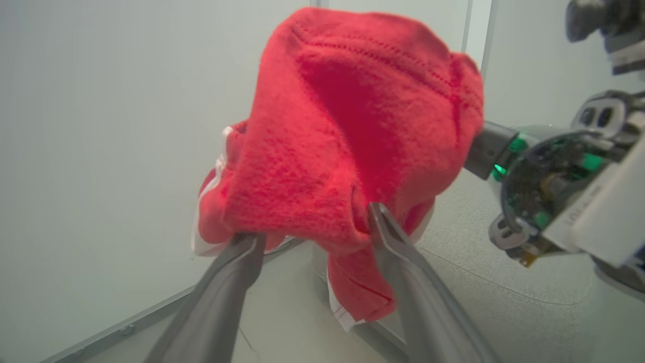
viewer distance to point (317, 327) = 0.677m
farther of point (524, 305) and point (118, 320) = point (118, 320)
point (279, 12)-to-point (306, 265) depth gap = 0.257m
